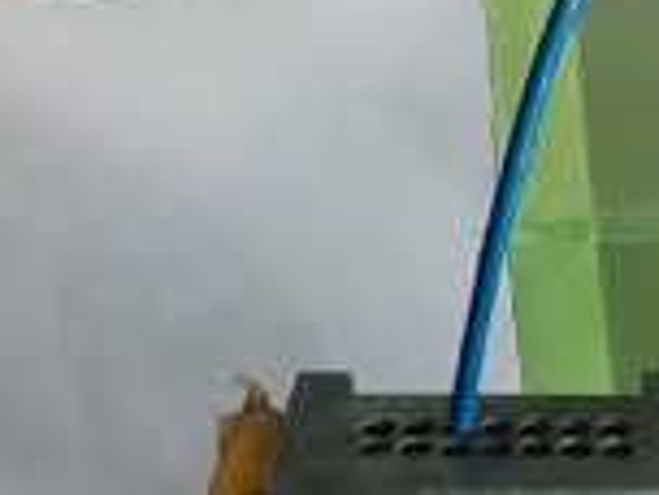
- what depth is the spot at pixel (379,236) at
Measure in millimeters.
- 397mm
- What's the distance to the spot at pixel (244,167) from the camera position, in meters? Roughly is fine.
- 0.41m
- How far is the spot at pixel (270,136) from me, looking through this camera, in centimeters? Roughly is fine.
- 40cm
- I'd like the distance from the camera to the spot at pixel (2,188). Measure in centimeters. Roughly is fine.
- 45cm
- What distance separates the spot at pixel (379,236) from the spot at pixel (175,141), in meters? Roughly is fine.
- 0.07m
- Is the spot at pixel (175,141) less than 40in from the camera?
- Yes
